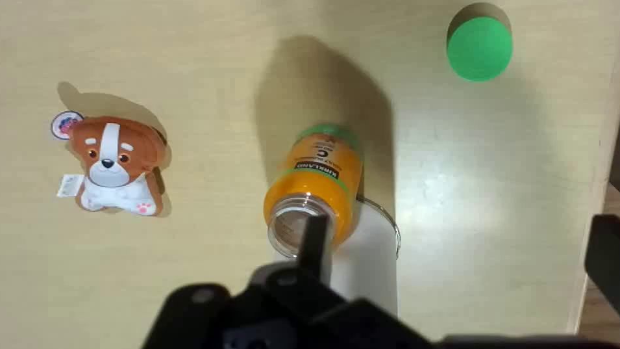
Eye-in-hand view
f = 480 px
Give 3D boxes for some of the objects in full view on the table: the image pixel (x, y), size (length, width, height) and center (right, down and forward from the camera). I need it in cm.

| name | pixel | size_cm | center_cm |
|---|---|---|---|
| plush dog toy | [119, 156] | [11.9, 10.1, 6.1] | [-23.1, -1.4, 63.4] |

